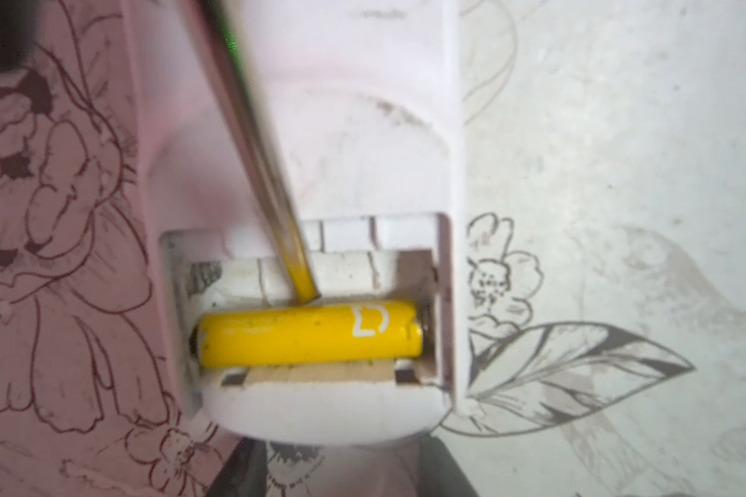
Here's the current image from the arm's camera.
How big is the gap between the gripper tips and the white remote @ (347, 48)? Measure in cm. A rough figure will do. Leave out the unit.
8
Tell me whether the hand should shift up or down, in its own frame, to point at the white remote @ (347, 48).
up
